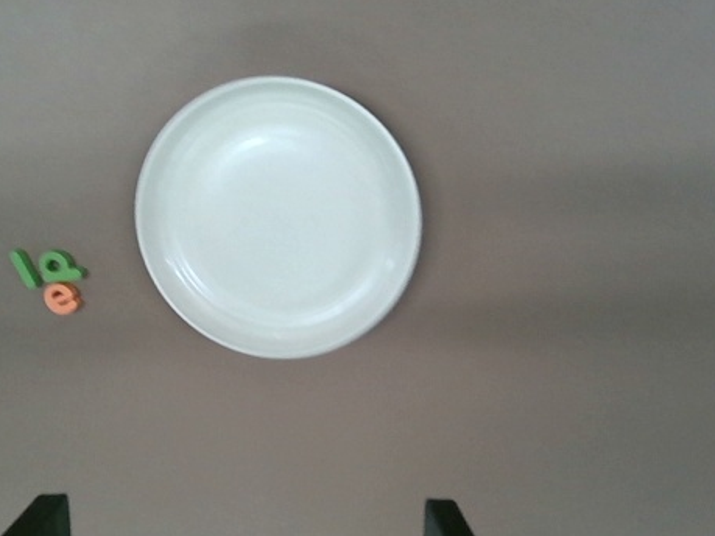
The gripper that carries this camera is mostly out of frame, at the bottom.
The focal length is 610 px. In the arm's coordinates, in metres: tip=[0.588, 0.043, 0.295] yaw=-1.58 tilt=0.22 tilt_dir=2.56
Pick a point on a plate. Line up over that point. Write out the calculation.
Plate: pixel (279, 200)
Spot straight below the gripper: (321, 253)
Gap right in the picture ≈ -0.030 m
Gap up in the picture ≈ 0.039 m
Picture right, in the arm's axes = (cos(yaw), sin(yaw)) = (cos(-1.58), sin(-1.58)) = (-0.009, -1.000)
Picture up, in the arm's axes = (-sin(yaw), cos(yaw)) = (1.000, -0.009)
Move = gap right × picture right + gap up × picture up = -0.030 × (-0.009, -1.000) + 0.039 × (1.000, -0.009) = (0.039, 0.030) m
Target = tip + move = (0.588, 0.043) + (0.039, 0.030) = (0.627, 0.073) m
Distance to move = √(0.039² + 0.030²) = 0.049 m
Lined up already (within 0.02 m)? 0.049 ≥ 0.02, so no
